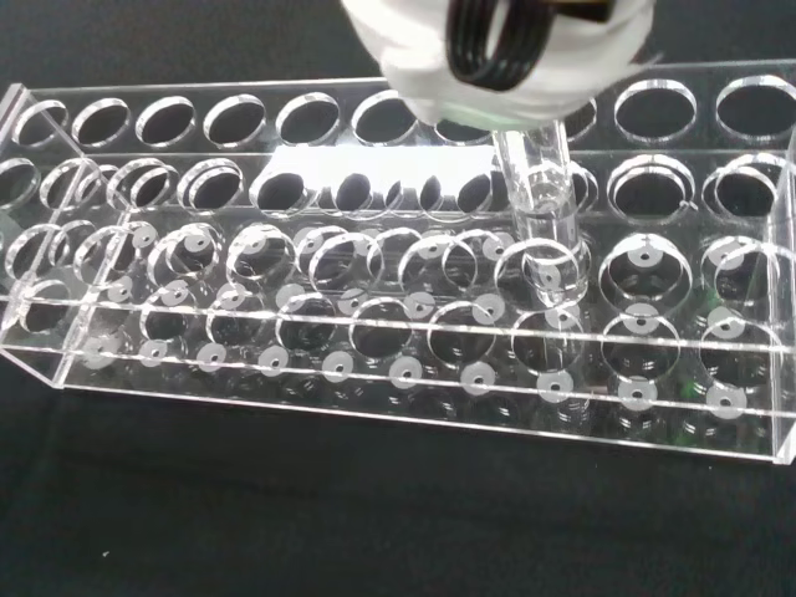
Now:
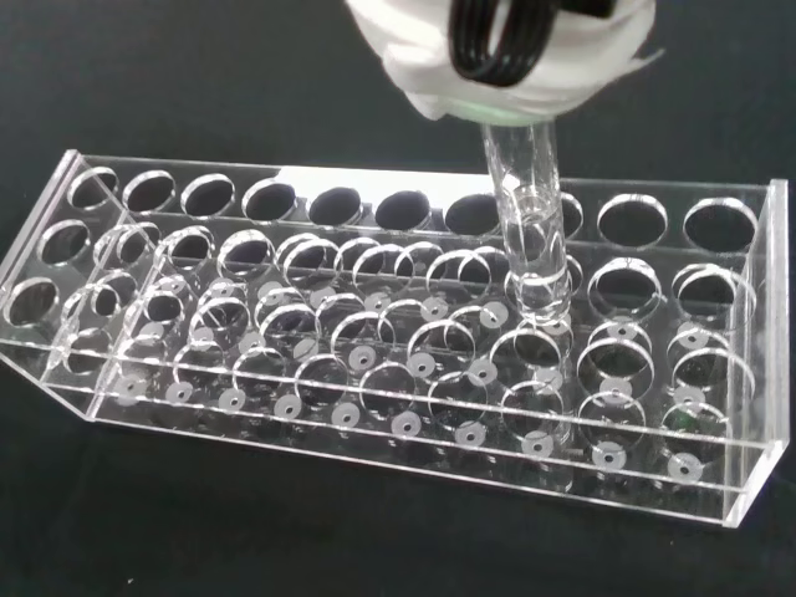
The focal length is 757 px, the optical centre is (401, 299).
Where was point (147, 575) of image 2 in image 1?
[124, 551]
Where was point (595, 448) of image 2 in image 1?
[622, 378]
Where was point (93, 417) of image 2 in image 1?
[62, 383]
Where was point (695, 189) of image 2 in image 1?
[727, 68]
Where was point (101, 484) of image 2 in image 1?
[72, 455]
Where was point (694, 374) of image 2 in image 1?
[730, 295]
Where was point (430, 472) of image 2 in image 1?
[435, 421]
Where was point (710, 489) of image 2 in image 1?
[757, 418]
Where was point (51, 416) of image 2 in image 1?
[16, 385]
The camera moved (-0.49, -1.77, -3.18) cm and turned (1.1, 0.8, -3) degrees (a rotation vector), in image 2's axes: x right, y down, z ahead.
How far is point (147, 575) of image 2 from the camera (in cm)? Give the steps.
Same point in image 1: (124, 551)
Lens distortion: small
Without the rotation = (124, 551) rotated by (-1.1, -0.8, 3) degrees = (97, 553)
Parallax in x = 97 − 147 = -50 px
Pixels from centre = 97 − 401 = -304 px
Depth = (focal length × move right − pixels from centre × move ahead) / parallax = (757 × (-0.49) − (-304) × (-3.18)) / (-50) = (-370.93 − 966.72) / (-50) = -1337.65 / (-50) = 26.8 cm
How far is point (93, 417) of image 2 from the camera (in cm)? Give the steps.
Same point in image 1: (62, 383)
Lens distortion: small
Without the rotation = (62, 383) rotated by (-1.1, -0.8, 3) degrees = (44, 380)
Parallax in x = 44 − 93 = -49 px
Pixels from centre = 44 − 401 = -357 px
Depth = (focal length × move right − pixels from centre × move ahead) / parallax = (757 × (-0.49) − (-357) × (-3.18)) / (-49) = (-370.93 − 1135.26) / (-49) = -1506.19 / (-49) = 30.7 cm
